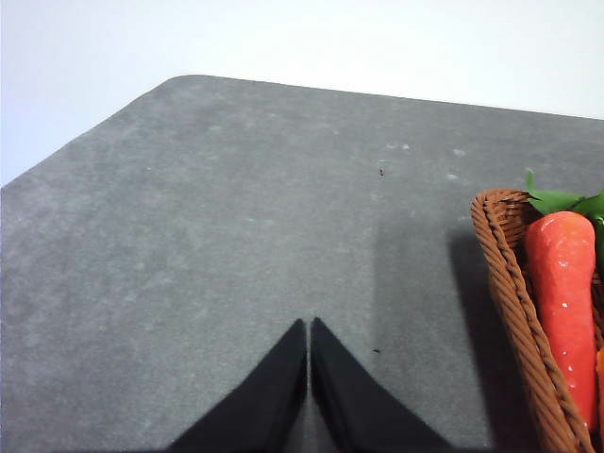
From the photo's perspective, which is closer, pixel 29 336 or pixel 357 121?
pixel 29 336

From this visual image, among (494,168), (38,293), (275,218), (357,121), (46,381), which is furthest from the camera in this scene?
(357,121)

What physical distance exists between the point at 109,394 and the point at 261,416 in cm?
19.4

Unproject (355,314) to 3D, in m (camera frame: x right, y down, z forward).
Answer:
(0.028, 0.061, 0.296)

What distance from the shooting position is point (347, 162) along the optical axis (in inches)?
19.41

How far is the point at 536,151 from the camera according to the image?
0.561 m

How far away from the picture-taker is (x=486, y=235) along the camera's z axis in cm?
27.2

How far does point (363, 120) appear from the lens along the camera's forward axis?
2.008 feet

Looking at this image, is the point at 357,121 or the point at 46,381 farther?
the point at 357,121

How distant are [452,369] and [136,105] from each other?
53.7 cm

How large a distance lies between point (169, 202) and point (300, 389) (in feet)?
1.082

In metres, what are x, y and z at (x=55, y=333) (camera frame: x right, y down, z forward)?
(-0.159, 0.066, 0.264)

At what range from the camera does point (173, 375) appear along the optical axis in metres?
0.245

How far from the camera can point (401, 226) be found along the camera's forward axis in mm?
392

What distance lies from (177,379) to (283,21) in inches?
23.40

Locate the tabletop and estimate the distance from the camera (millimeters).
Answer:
[217,217], 381 millimeters

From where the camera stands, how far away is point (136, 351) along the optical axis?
257 millimetres

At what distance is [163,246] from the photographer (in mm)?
341
